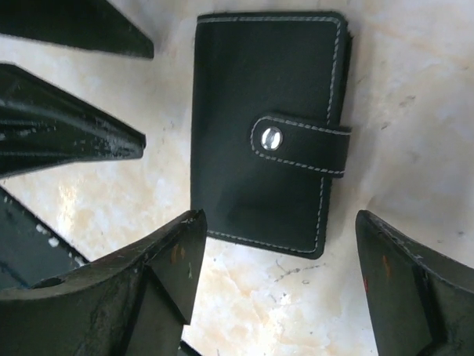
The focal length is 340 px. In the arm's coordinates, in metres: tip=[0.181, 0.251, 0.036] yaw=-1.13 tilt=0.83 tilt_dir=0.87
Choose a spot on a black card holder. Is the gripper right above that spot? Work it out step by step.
Black card holder: pixel (271, 56)
Spot straight below the gripper: (280, 215)
Offset right in the picture ~ -0.004 m
Offset up in the picture ~ 0.069 m
Picture right, in the arm's axes = (cos(yaw), sin(yaw)) = (cos(-1.13), sin(-1.13)) = (0.427, -0.904)
Picture up, in the arm's axes = (-sin(yaw), cos(yaw)) = (0.904, 0.427)
Move = offset right * picture right + offset up * picture up = -0.004 * (0.427, -0.904) + 0.069 * (0.904, 0.427) = (0.061, 0.033) m
Target = tip + move = (0.181, 0.251) + (0.061, 0.033) = (0.242, 0.284) m
Distance to move = sqrt(0.061**2 + 0.033**2) = 0.069 m
Lined up (within 0.02 m)? 0.069 >= 0.02, so no
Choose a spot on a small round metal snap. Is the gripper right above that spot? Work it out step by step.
Small round metal snap: pixel (271, 136)
Spot straight below the gripper: (280, 215)
Offset right in the picture ~ -0.003 m
Offset up in the picture ~ 0.036 m
Picture right, in the arm's axes = (cos(yaw), sin(yaw)) = (cos(-1.13), sin(-1.13)) = (0.427, -0.904)
Picture up, in the arm's axes = (-sin(yaw), cos(yaw)) = (0.904, 0.427)
Move = offset right * picture right + offset up * picture up = -0.003 * (0.427, -0.904) + 0.036 * (0.904, 0.427) = (0.031, 0.018) m
Target = tip + move = (0.181, 0.251) + (0.031, 0.018) = (0.212, 0.269) m
Distance to move = sqrt(0.031**2 + 0.018**2) = 0.036 m
Lined up (within 0.02 m)? 0.036 >= 0.02, so no
